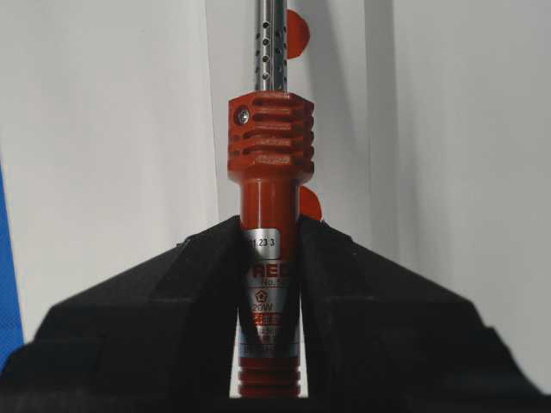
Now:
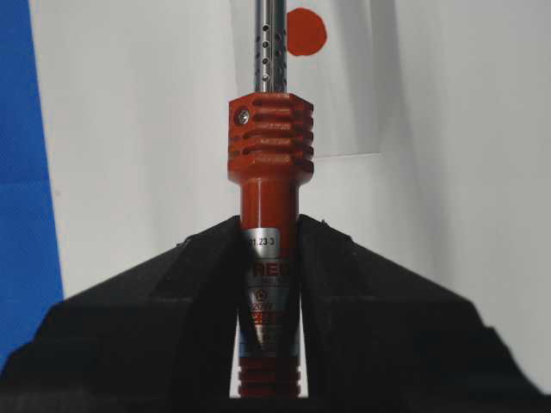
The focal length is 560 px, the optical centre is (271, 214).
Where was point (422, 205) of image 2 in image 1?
hidden
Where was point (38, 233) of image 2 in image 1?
hidden
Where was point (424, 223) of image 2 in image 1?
hidden
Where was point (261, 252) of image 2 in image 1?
moved
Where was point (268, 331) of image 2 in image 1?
moved
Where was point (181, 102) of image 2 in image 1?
hidden
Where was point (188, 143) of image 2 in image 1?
hidden
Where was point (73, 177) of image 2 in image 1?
hidden
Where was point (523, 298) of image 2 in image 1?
out of view
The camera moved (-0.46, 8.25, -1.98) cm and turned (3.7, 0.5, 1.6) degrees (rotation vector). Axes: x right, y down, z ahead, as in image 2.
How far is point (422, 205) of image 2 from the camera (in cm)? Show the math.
Match in image 1: hidden, so can't triangulate
Depth ~ 23.9 cm
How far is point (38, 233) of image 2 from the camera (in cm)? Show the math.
Match in image 1: hidden, so can't triangulate
Depth ~ 25.0 cm
